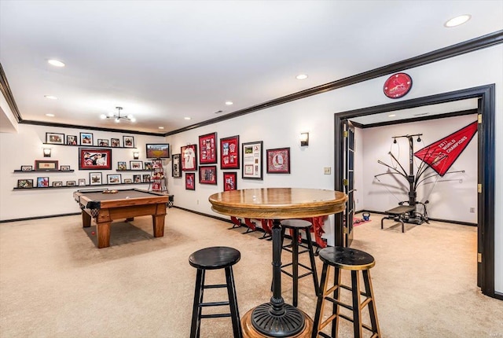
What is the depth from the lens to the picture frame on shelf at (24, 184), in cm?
593.4
